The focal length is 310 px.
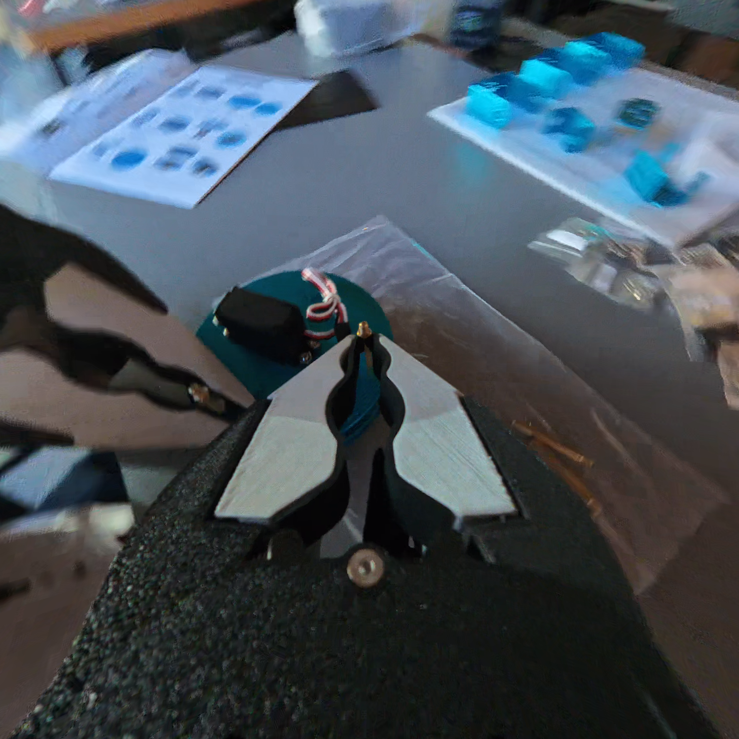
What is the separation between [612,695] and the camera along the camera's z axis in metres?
0.039

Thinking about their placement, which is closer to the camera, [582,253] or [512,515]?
[512,515]

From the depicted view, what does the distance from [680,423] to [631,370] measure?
0.132 feet

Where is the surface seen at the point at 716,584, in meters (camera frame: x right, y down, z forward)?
(0.168, 0.104, 0.150)

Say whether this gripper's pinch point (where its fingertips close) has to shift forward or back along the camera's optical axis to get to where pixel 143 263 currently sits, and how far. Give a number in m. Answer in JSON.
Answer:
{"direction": "forward", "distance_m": 0.134}

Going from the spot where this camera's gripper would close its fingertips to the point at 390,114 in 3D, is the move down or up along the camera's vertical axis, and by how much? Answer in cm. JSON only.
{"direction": "up", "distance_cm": 31.1}

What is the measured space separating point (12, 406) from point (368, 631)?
0.467ft

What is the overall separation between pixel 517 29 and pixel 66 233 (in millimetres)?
723

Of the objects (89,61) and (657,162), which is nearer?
(657,162)

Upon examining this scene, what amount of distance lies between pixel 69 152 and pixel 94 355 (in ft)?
1.423

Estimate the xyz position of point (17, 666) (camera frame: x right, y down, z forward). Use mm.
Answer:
(-176, 148, 155)

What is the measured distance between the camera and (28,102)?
230.2cm

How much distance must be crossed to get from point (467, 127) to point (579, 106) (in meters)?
0.141

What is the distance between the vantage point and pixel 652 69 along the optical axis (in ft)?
1.345

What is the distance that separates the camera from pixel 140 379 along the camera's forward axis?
157 mm

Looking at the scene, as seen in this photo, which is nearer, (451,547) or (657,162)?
(451,547)

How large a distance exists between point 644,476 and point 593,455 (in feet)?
0.087

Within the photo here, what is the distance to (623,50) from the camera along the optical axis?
40.1 centimetres

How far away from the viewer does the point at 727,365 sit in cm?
20.3

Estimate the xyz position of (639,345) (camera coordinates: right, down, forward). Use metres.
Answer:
(0.188, -0.016, 0.216)

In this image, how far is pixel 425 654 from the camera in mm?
42

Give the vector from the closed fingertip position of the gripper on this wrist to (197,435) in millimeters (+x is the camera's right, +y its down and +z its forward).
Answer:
(-74, 43, -18)

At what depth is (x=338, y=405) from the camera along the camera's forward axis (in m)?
0.099

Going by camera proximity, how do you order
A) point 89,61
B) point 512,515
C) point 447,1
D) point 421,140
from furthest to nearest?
point 89,61 → point 447,1 → point 421,140 → point 512,515

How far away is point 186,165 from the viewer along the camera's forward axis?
35.9 centimetres

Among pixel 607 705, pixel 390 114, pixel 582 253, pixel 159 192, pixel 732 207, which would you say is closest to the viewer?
pixel 607 705

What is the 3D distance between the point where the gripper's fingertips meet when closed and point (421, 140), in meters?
0.334
